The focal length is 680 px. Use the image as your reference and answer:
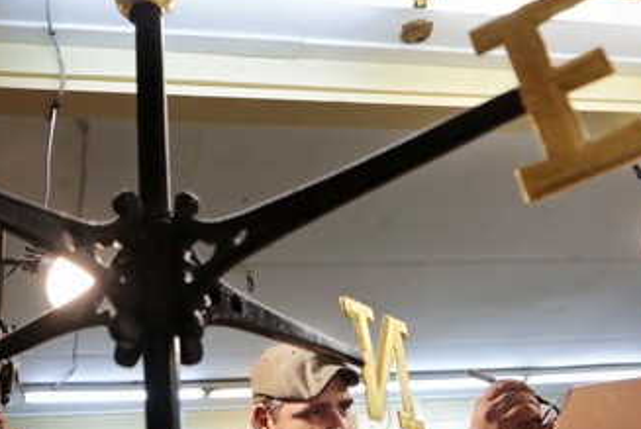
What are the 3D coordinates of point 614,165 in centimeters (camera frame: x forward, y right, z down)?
(51, 19, -3)

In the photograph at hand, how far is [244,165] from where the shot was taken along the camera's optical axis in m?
3.77

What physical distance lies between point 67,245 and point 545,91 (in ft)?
1.20

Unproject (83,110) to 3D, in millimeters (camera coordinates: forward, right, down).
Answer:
(2724, -1007, -441)

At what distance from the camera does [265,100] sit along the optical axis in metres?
2.93

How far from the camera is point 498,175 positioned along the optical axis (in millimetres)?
4290

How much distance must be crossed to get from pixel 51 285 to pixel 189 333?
67.9 inches

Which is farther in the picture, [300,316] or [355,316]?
[300,316]

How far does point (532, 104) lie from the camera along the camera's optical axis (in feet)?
1.75

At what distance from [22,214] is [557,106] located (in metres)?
0.39

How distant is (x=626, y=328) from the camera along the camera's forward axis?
7760mm

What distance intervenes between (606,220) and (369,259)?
1564 mm

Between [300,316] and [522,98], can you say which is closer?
[522,98]

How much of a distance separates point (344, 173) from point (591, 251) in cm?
552

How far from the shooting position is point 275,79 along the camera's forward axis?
9.79 feet

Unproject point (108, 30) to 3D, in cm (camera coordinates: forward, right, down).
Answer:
(267, -88, -76)

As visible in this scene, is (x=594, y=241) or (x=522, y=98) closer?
(x=522, y=98)

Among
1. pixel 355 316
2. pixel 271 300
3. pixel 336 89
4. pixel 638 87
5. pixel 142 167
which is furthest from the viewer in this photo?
pixel 271 300

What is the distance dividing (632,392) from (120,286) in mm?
727

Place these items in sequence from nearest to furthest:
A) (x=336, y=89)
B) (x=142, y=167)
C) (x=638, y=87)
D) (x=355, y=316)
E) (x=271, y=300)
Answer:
(x=142, y=167)
(x=355, y=316)
(x=336, y=89)
(x=638, y=87)
(x=271, y=300)

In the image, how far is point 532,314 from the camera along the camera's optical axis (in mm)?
6980

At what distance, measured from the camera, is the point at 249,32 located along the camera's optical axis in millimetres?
2909

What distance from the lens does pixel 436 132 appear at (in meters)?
0.51
